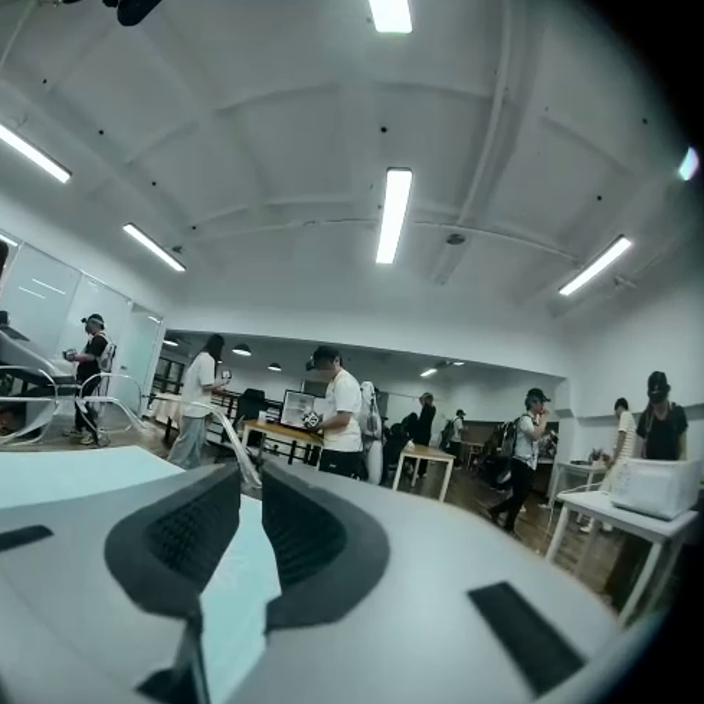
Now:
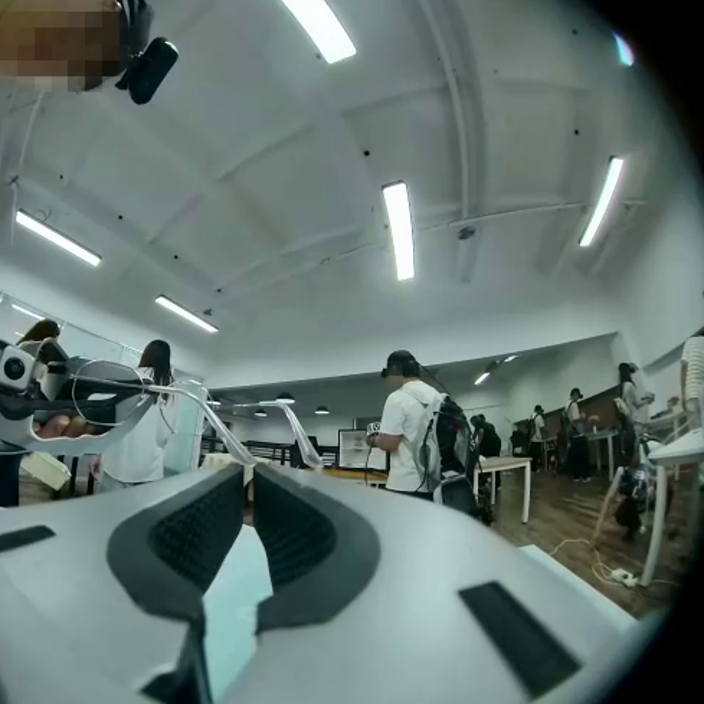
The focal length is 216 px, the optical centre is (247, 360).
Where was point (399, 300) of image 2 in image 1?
[373, 281]
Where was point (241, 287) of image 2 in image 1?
[217, 229]
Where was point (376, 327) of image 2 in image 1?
[343, 301]
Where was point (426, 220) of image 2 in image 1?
[421, 215]
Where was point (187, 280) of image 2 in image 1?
[162, 211]
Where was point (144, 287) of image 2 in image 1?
[113, 211]
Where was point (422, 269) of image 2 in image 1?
[402, 259]
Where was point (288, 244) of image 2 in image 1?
[277, 196]
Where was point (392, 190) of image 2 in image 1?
[397, 175]
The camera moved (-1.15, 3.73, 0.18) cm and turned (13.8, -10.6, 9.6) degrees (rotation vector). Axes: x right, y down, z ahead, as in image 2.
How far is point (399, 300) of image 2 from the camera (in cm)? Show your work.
Match in image 1: (373, 281)
Lens distortion: too large to triangulate
Depth by eye ≈ 319.8 cm
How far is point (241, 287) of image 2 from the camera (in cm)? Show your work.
Match in image 1: (217, 229)
Lens distortion: too large to triangulate
Depth by eye ≈ 412.8 cm
